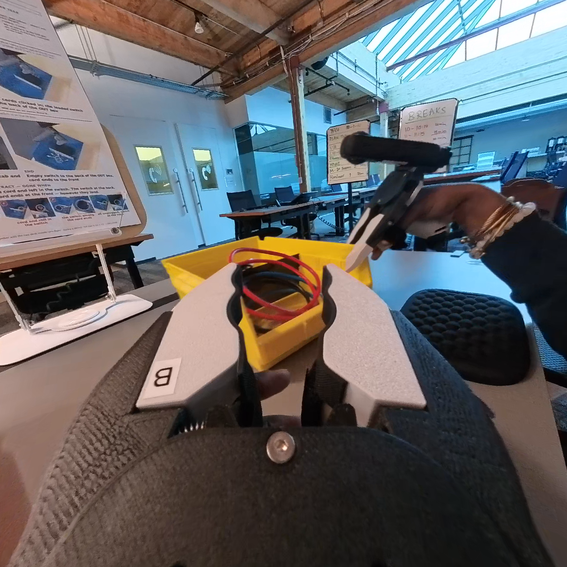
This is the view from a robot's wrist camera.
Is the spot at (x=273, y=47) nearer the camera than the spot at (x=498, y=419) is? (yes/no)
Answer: no
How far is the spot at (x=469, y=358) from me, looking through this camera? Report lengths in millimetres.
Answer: about 230 mm
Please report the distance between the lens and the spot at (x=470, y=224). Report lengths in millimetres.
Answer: about 286 mm
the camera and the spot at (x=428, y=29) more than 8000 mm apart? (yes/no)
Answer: no
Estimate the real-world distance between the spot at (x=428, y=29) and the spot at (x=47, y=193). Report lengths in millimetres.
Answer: about 7094 mm
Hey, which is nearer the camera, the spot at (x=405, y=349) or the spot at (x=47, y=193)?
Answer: the spot at (x=405, y=349)
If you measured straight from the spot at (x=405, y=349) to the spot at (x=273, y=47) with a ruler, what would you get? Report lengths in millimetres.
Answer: about 5910 mm
